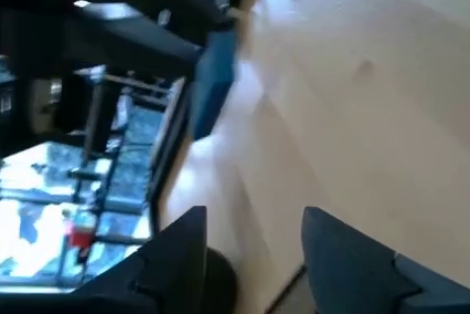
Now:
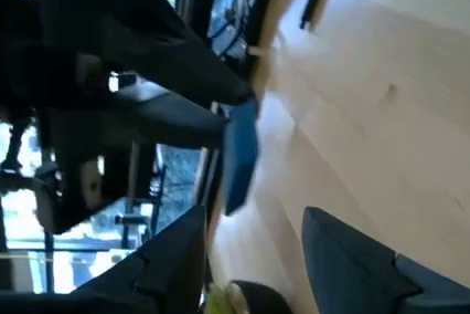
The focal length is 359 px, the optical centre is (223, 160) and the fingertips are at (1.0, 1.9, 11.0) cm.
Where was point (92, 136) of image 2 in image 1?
[50, 47]
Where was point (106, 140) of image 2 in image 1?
[67, 54]
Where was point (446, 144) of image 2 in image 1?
[409, 125]
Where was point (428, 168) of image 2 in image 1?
[389, 148]
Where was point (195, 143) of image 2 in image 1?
[166, 70]
